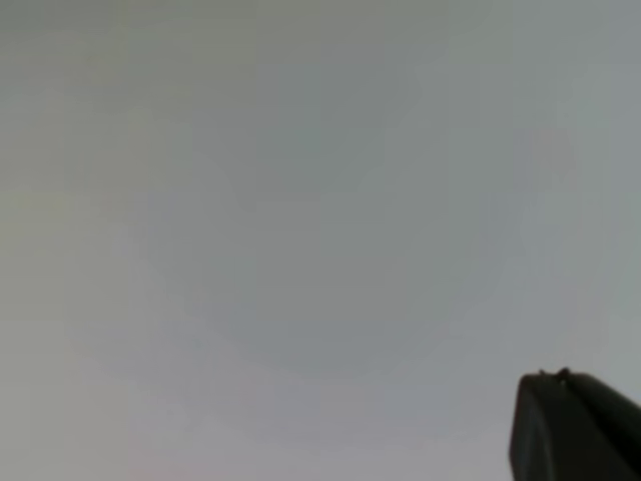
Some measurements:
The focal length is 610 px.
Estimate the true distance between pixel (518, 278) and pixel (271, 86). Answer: About 19.7 cm apart.
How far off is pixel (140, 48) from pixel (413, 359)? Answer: It's about 25.7 cm.
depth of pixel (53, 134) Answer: Pixel (53, 134) sits about 36.2 cm away.
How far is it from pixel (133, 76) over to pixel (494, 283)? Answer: Approximately 25.5 cm.
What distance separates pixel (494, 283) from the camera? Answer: Looks like 39.5 cm.
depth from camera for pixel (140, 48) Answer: 34.8 cm, roughly.
